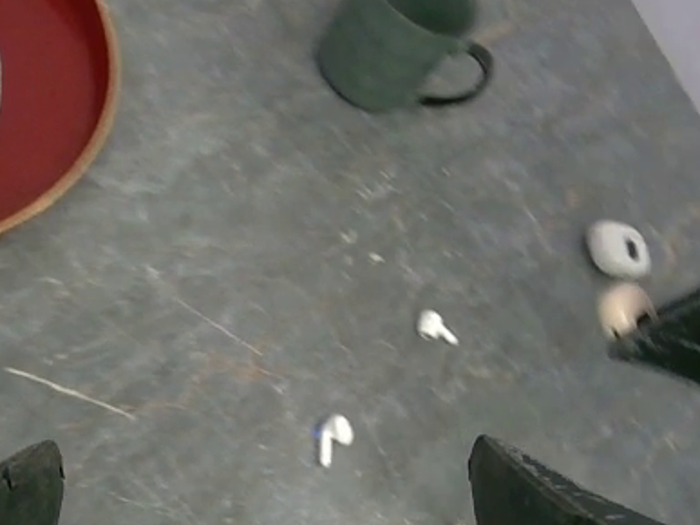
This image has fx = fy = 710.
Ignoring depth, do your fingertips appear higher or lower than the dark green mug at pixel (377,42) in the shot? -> Lower.
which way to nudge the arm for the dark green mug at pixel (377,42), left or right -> right
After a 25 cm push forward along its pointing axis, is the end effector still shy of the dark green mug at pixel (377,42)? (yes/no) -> Yes.
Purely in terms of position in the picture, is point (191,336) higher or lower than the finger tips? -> Higher.
